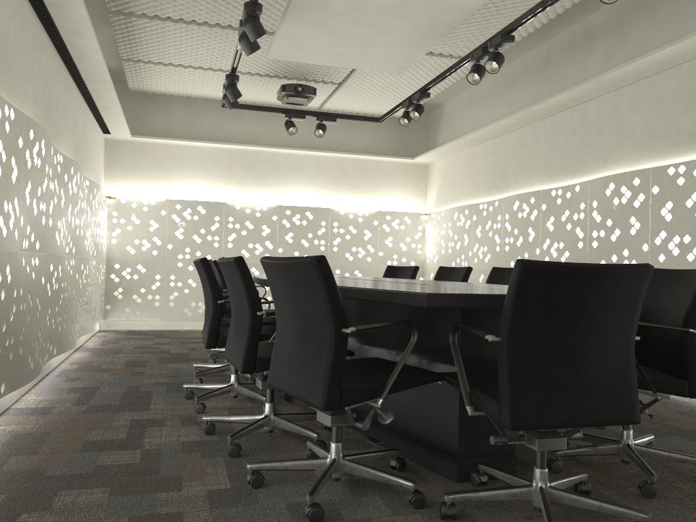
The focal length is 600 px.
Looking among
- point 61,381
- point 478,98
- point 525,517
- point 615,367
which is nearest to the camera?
point 615,367

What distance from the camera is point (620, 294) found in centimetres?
162

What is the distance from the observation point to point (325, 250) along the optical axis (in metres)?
6.90

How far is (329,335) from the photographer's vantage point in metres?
1.75

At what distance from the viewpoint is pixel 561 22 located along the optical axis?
4668 millimetres

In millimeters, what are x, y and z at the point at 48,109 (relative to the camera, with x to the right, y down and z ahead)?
(-1805, -916, 3634)

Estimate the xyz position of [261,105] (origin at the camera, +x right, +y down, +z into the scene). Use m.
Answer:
(-0.99, -1.77, 6.85)

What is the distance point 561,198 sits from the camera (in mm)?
4712

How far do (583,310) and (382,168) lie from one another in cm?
579

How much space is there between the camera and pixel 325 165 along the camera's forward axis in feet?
23.1

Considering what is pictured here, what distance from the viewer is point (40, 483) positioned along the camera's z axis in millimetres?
1940

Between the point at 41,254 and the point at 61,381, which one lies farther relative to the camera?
the point at 61,381

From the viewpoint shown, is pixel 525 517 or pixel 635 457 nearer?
pixel 525 517

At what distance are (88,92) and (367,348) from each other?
3.39m

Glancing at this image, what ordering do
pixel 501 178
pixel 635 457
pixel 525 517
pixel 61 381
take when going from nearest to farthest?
1. pixel 525 517
2. pixel 635 457
3. pixel 61 381
4. pixel 501 178

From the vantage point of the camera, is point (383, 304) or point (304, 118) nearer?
point (383, 304)

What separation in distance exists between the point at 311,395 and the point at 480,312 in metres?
0.67

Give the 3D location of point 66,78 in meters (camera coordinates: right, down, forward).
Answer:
(-1.95, -1.27, 4.18)

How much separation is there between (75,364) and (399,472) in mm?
2919

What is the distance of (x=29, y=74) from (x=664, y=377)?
326 cm

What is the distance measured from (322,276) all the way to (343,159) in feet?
18.2

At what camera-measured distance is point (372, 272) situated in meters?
7.05

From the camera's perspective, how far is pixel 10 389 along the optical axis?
9.07ft
